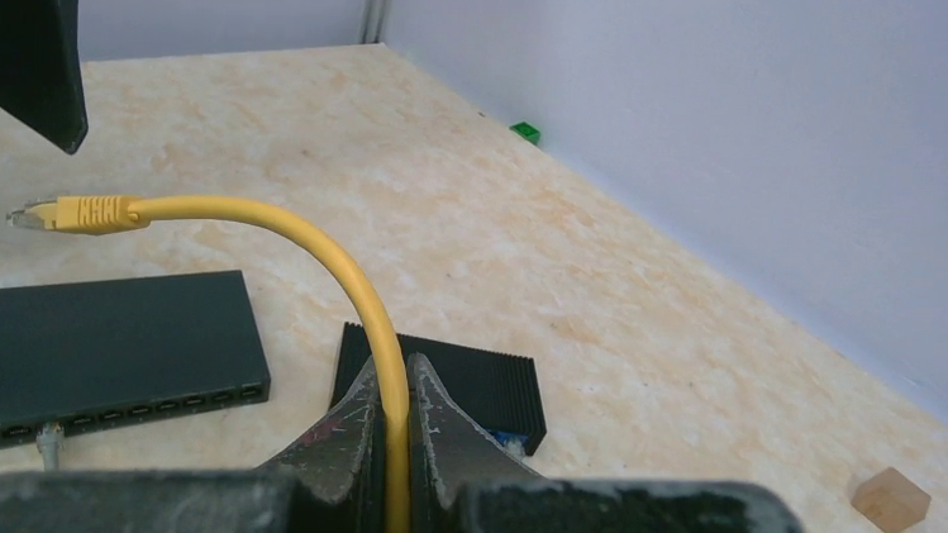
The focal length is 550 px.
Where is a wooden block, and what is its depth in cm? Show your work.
Position in the image: (891, 501)
Endpoints: (874, 523), (909, 480)
Size in the image = √((909 - 874)² + (523 - 480)²) = 55 px
Real size ≈ 4.0 cm
Depth = focal length · real size / size in the image = 550 · 4.0 / 55 = 40.0 cm
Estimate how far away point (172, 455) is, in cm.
30.8
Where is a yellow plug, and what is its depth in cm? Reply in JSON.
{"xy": [67, 214], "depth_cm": 14.6}
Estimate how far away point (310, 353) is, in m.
0.385
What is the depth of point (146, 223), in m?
0.145
